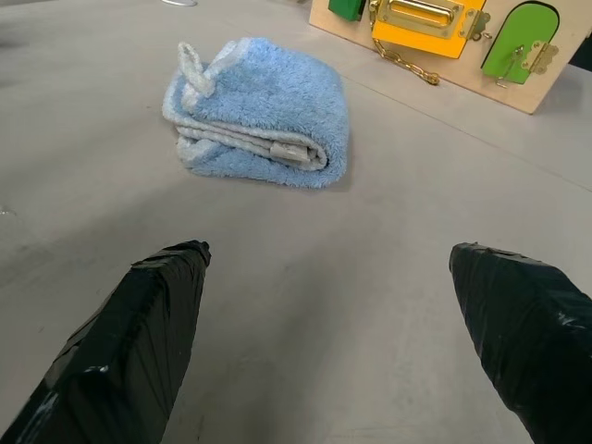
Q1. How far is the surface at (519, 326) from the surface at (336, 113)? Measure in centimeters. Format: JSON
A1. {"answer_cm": 19.3}

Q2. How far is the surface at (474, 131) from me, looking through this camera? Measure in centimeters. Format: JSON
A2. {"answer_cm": 32.1}

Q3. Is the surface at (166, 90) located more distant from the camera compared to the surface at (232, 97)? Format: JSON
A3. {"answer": true}

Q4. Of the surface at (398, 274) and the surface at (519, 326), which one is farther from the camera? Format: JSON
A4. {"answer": "surface at (398, 274)"}

